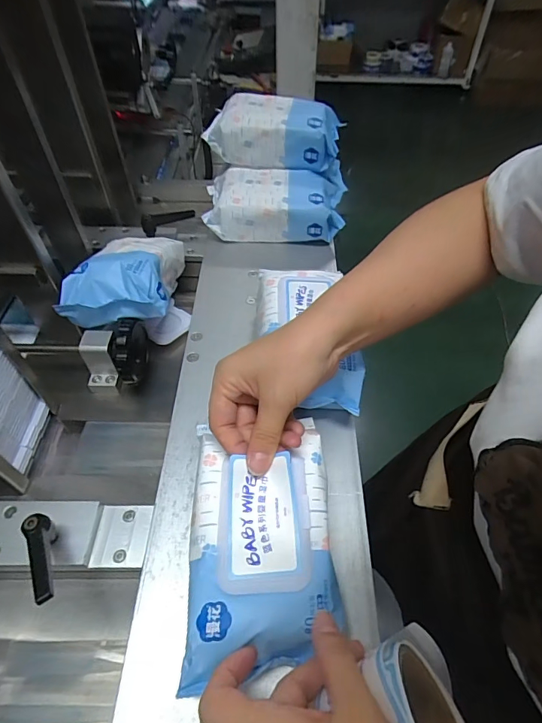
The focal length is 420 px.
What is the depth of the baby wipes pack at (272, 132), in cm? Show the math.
Opposite edges: (202, 134), (338, 147)
Real size: about 19.6 cm
Apparent size = sqrt((338 - 202)^2 + (147 - 134)^2) = 137 px
Depth = focal length * real size / apparent size = 420 * 19.6 / 137 = 60.1 cm
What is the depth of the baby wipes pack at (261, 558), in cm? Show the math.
Opposite edges: (204, 424), (183, 698)
Real size: about 18.5 cm
Apparent size = sqrt((204 - 183)^2 + (698 - 424)^2) = 275 px
Depth = focal length * real size / apparent size = 420 * 18.5 / 275 = 28.3 cm
